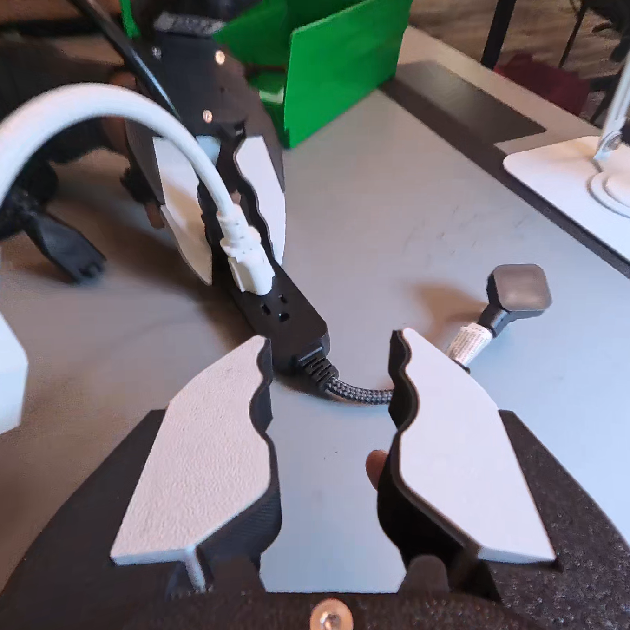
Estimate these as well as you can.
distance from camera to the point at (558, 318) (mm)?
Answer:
I'd estimate 266 millimeters.
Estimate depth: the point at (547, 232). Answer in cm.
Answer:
It's roughly 33.3 centimeters from the lens.
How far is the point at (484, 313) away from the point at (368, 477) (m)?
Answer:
I'd say 0.124 meters.
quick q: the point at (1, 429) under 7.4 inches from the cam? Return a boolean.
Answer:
true
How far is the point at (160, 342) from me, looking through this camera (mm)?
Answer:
Looks like 255 millimeters.
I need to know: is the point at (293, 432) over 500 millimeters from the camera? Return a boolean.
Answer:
false
